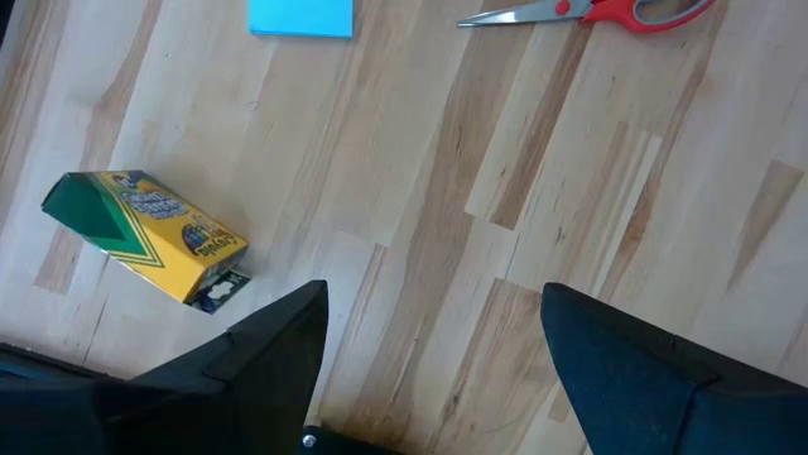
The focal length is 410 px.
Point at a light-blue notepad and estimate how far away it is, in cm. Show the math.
Position in the image: (291, 23)
Edges: (249, 18), (351, 18)
Size in pixels = 351 - 249 = 102 px
Real size: about 7.6 cm
Distance from the camera = focal length * real size / size in pixels = 410 * 7.6 / 102 = 30.5 cm
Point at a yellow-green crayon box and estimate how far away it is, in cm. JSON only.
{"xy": [119, 209], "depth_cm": 24.6}
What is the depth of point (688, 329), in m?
0.352
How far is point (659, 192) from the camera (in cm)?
34.0
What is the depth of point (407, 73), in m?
0.319
